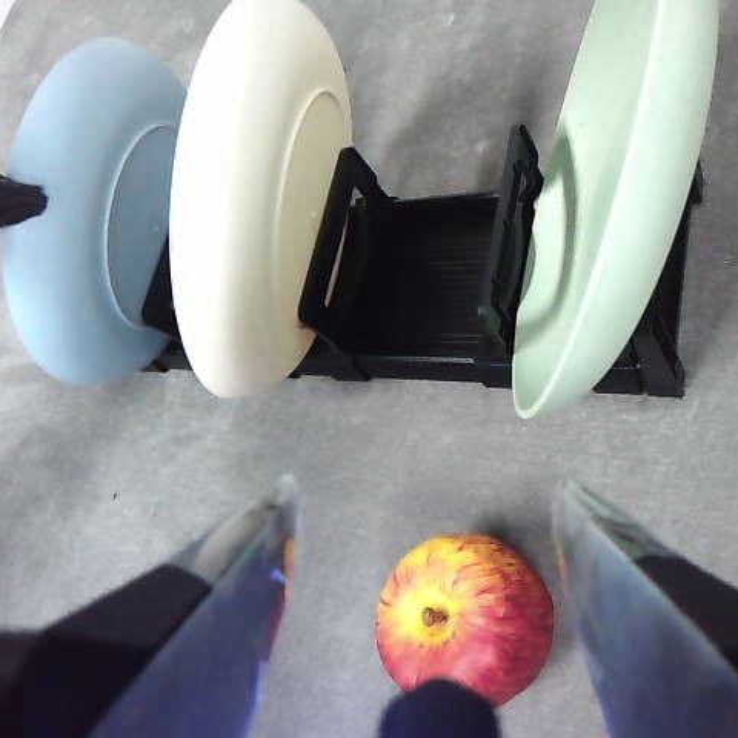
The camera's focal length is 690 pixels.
How much approach distance remains between the fingertips and the pale green plate located at (x=634, y=119) (mm)?
The pale green plate located at (x=634, y=119): 82 mm.
What's the sideways correction so the jaws line up with the blue plate located at (x=97, y=134) (mm)?
163 mm left, roughly.
Determine the axial distance between the fingertips and the blue plate located at (x=97, y=134). I need it in mm.
249 mm or so.
what's the in-plane offset to the pale green plate located at (x=634, y=119) from the tool tip's line
I need it in mm.
Correction is 55 mm right and 67 mm up.
